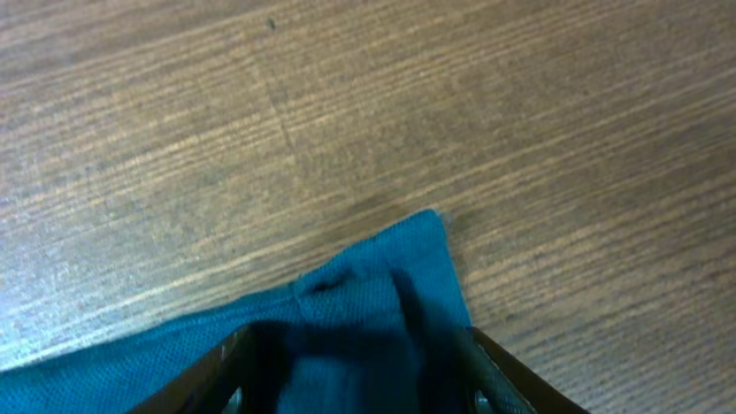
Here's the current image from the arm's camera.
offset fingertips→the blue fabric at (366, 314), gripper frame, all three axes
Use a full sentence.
In gripper coordinates, the offset from the fingertips to the blue fabric at (366, 314) is 0 cm right, 0 cm up and 1 cm forward.

